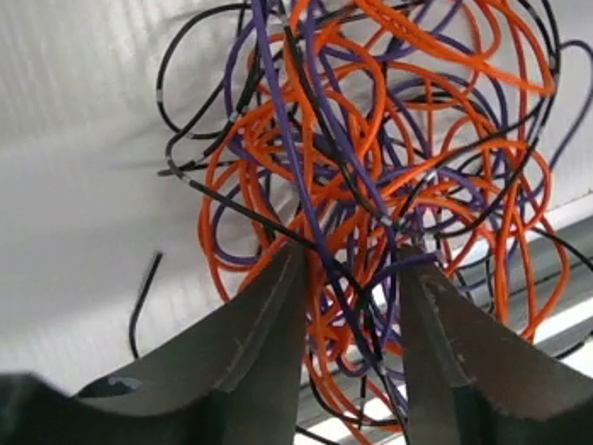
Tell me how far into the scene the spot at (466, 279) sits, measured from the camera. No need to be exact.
Around 0.22 m
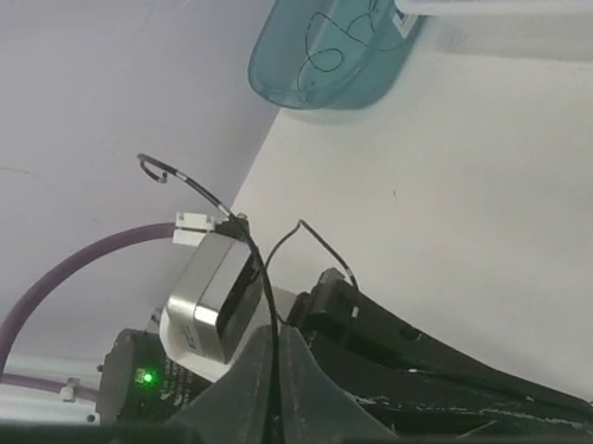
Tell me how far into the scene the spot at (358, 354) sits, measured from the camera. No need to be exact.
Around 0.24 m
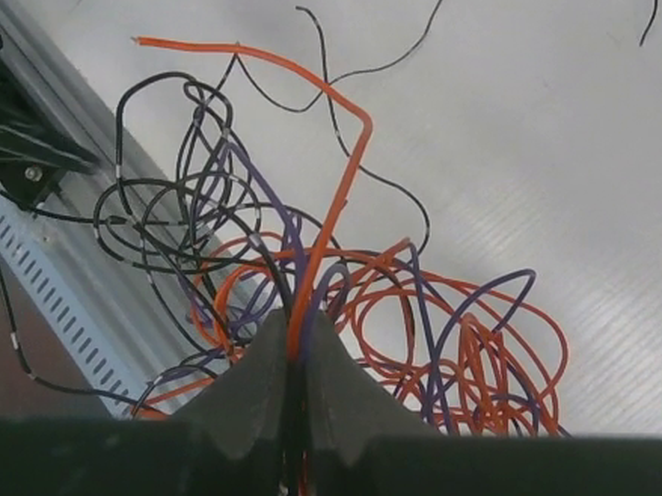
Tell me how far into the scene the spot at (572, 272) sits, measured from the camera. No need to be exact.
Around 0.36 m
